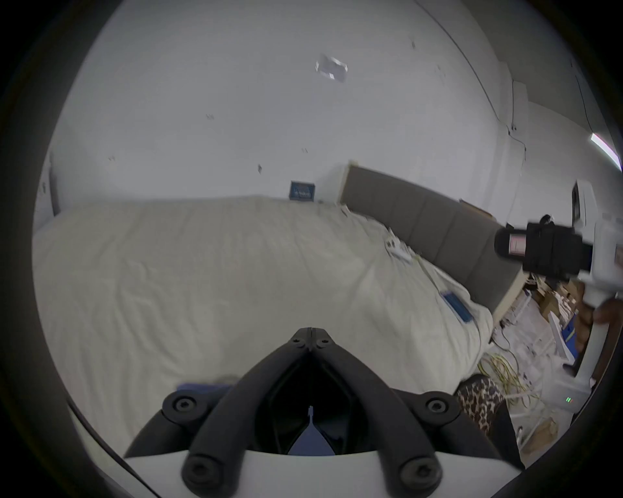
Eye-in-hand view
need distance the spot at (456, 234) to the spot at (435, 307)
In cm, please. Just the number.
30.2

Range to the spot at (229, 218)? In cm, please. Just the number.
70.0

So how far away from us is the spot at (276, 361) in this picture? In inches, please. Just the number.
2.9

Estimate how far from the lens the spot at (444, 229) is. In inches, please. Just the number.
23.8

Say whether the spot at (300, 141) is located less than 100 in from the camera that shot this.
Yes

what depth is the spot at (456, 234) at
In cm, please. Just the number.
55.9

